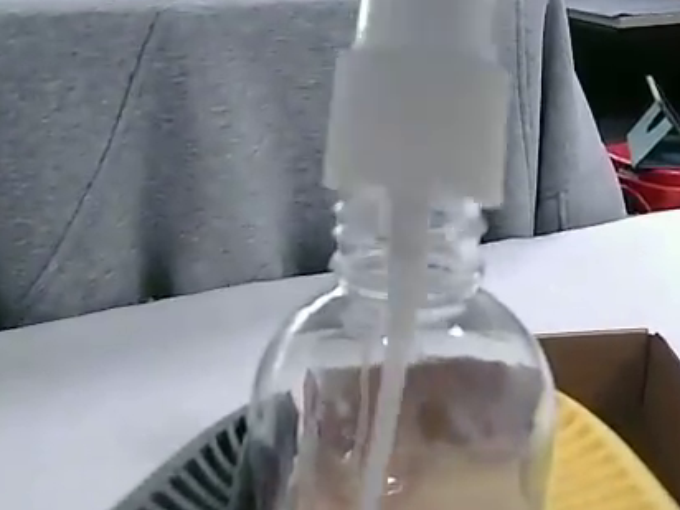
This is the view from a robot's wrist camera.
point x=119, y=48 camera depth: 16.3in
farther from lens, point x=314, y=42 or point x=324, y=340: Point x=314, y=42
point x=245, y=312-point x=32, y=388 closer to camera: Point x=32, y=388
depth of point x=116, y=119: 16.9in
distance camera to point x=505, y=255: 21.0in
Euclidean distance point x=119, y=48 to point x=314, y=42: 4.4in
